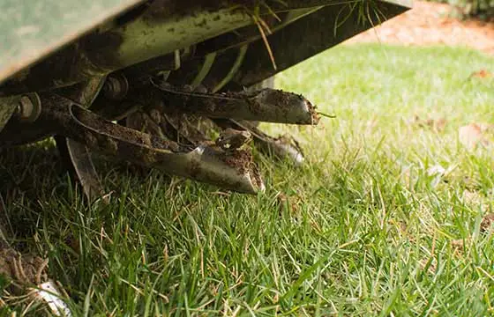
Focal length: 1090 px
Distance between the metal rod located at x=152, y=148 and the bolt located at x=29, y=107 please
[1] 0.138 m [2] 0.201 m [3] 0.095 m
3

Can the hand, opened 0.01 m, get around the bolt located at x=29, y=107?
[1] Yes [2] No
2

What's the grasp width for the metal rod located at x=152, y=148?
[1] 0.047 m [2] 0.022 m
2

